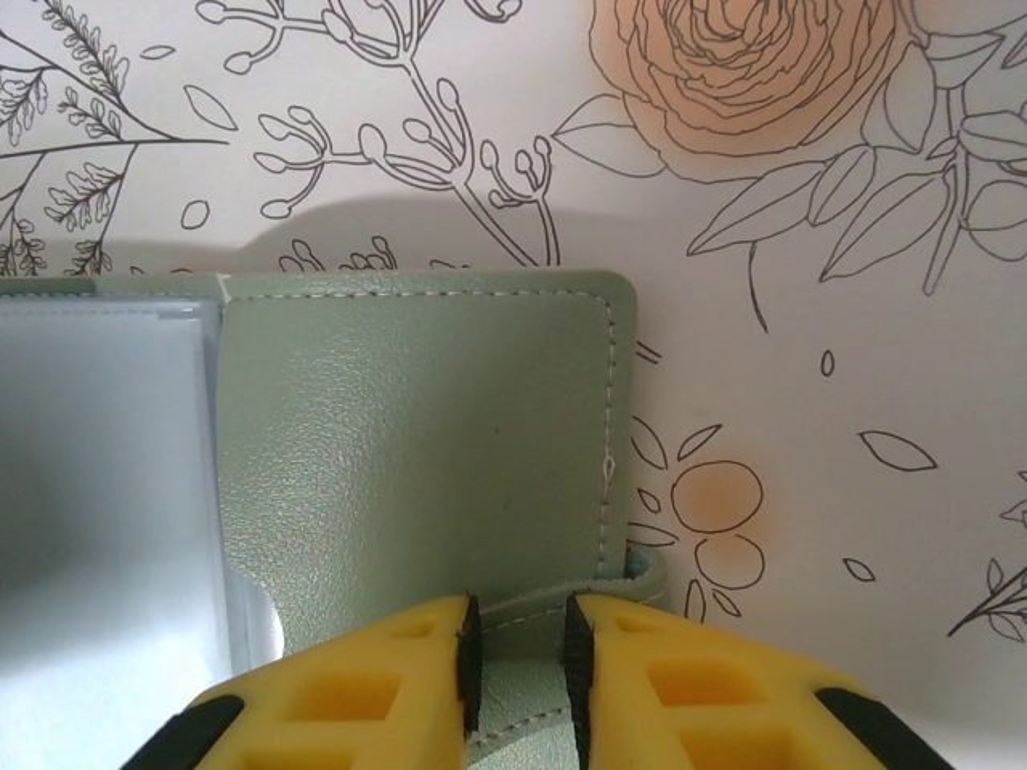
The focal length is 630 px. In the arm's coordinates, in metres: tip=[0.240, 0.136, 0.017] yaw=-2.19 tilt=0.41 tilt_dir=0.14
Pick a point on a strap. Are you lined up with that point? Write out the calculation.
Strap: pixel (519, 632)
Going straight down, the gripper lands at: (526, 623)
Offset right in the image ≈ -0.001 m
Offset up in the image ≈ -0.001 m
Image right, in the arm's axes = (cos(yaw), sin(yaw)) = (cos(-2.19), sin(-2.19)) = (-0.580, -0.814)
Image up, in the arm's axes = (-sin(yaw), cos(yaw)) = (0.814, -0.580)
Move = offset right * image right + offset up * image up = -0.001 * (-0.580, -0.814) + (-0.001) * (0.814, -0.580) = (0.000, 0.001) m
Target = tip + move = (0.240, 0.136) + (0.000, 0.001) = (0.240, 0.137) m
Distance to move = sqrt(0.000^2 + 0.001^2) = 0.001 m
Lined up (within 0.02 m)? 0.001 < 0.02, so yes
